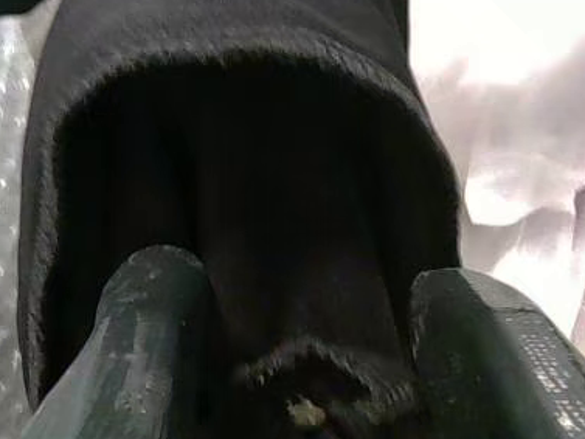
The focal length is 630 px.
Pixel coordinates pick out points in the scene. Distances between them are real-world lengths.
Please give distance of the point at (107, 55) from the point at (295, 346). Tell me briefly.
roughly 5.4 cm

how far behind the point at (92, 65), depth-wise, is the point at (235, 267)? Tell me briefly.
About 2.9 cm further away.

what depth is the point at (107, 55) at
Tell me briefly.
About 8.0 cm from the camera.

